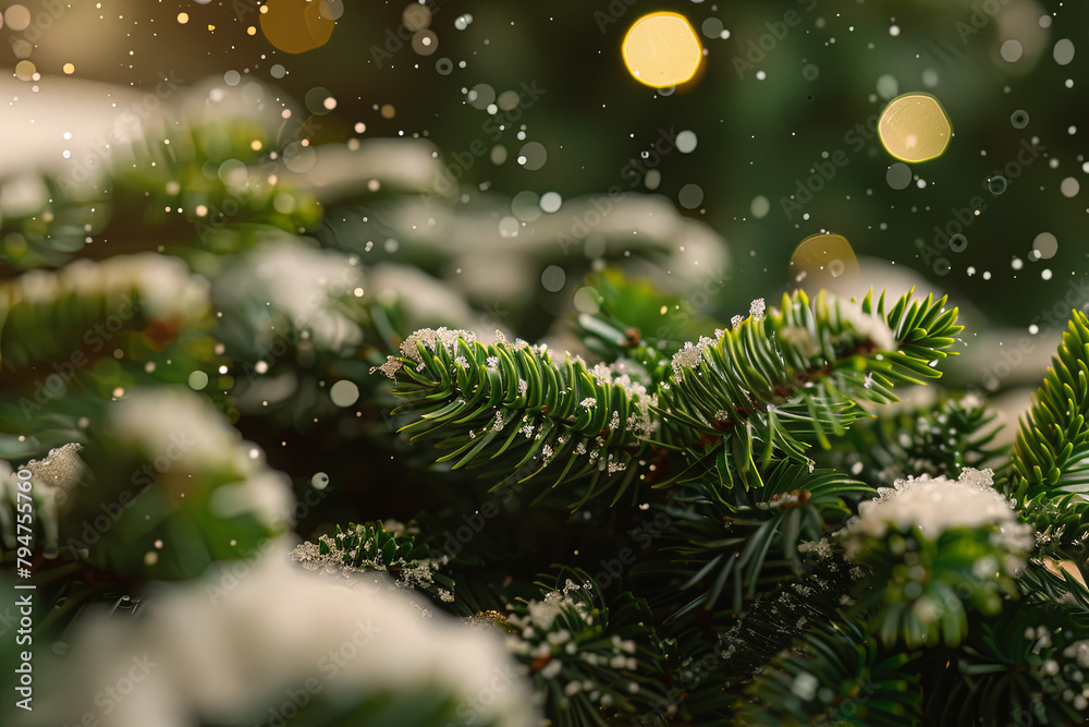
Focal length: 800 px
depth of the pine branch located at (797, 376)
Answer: 18.3 centimetres
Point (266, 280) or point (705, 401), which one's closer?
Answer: Point (705, 401)
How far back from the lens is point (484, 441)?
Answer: 20.9 centimetres
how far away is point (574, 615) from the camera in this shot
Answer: 20.7 centimetres
